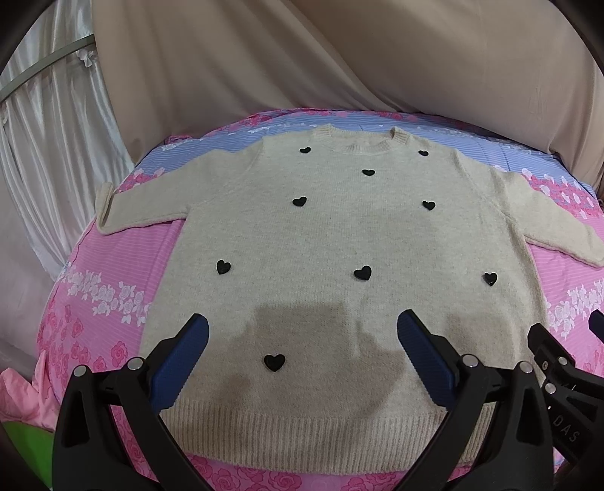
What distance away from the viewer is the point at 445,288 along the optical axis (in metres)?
0.202

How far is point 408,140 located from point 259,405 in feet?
1.477

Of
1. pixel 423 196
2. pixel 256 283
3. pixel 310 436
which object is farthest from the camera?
pixel 423 196

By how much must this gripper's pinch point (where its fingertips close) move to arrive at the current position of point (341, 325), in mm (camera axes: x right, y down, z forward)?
(37, 37, 67)

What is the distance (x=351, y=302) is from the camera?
20.9 cm

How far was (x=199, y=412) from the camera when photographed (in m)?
0.155

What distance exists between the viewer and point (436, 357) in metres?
0.069

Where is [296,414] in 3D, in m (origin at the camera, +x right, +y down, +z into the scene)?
(-0.003, 0.138, 0.153)

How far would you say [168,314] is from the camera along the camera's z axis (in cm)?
21.6

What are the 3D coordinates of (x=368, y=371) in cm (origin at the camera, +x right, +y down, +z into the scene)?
(5.7, 10.6, 16.9)

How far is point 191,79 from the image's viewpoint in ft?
1.380

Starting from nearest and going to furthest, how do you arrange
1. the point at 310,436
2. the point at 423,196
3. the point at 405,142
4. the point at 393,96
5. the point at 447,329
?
the point at 310,436, the point at 447,329, the point at 423,196, the point at 405,142, the point at 393,96

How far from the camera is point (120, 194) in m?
0.410

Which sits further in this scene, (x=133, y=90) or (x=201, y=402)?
(x=133, y=90)

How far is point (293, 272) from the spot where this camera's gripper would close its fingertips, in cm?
10.6

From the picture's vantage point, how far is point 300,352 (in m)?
0.186

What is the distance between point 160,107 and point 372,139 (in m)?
0.543

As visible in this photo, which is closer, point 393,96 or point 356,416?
point 356,416

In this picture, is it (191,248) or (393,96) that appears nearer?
(191,248)

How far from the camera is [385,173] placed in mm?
318

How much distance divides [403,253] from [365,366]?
12.5 cm

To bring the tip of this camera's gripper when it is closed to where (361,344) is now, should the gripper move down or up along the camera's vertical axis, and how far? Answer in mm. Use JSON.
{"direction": "down", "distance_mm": 51}

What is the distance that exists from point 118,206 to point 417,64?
693 mm

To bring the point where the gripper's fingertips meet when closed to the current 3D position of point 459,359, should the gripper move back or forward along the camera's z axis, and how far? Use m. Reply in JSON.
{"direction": "back", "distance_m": 0.068}

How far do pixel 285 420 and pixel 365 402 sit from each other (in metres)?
0.067

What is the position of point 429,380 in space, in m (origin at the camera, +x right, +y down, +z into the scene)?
(0.052, 0.054, 0.071)

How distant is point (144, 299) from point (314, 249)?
22.6 centimetres
